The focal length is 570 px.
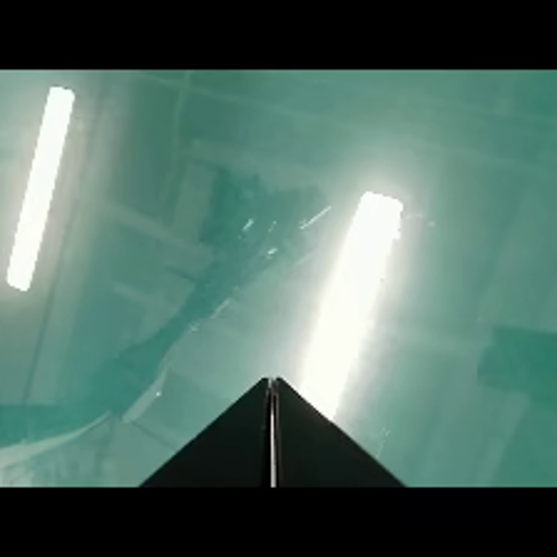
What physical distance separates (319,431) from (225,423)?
2.2 cm

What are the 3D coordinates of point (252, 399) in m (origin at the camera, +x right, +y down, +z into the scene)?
(0.003, 0.023, 0.149)

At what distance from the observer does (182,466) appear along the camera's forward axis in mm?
112

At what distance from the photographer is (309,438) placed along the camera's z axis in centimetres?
12.3

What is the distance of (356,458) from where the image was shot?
0.113m

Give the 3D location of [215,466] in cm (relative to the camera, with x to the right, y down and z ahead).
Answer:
(-0.5, 3.1, 11.1)

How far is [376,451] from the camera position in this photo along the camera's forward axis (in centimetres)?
35.9

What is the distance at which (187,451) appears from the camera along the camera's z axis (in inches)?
4.65

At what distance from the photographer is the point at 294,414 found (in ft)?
0.452

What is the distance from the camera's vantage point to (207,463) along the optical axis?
0.112 metres

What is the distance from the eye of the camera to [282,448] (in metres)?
0.127

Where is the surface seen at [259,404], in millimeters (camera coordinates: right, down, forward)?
(5, 24, 145)

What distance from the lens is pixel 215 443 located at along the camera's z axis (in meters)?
0.121
